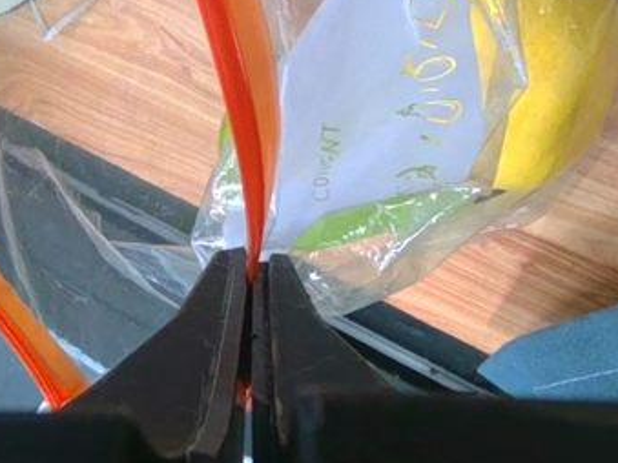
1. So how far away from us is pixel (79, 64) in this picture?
Approximately 0.39 meters
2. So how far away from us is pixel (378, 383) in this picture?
Approximately 0.09 meters
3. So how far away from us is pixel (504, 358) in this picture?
Approximately 0.31 meters
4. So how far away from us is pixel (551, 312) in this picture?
Approximately 0.34 meters
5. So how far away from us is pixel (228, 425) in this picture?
Approximately 0.08 meters
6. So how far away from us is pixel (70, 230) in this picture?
Approximately 0.46 meters
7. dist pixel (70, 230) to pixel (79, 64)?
Approximately 0.11 meters
